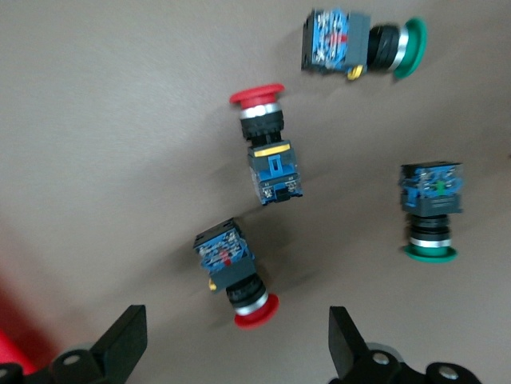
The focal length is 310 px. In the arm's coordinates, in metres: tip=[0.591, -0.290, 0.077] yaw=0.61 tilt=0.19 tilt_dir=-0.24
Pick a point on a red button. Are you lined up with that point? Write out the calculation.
Red button: at (240, 276)
Where the gripper would land: (233, 263)
Offset right in the image ≈ 0.005 m
Offset up in the image ≈ -0.010 m
Image right, in the arm's axes = (cos(yaw), sin(yaw)) = (cos(0.61), sin(0.61)) = (0.820, 0.573)
Image up, in the arm's axes = (-sin(yaw), cos(yaw)) = (-0.573, 0.820)
Move = offset right * image right + offset up * image up = 0.005 * (0.820, 0.573) + (-0.010) * (-0.573, 0.820) = (0.010, -0.005) m
New position = tip + move = (0.591, -0.290) + (0.010, -0.005) = (0.601, -0.295) m
Distance to move = sqrt(0.010^2 + (-0.005)^2) = 0.011 m
Lined up (within 0.02 m)? 0.011 < 0.02, so yes
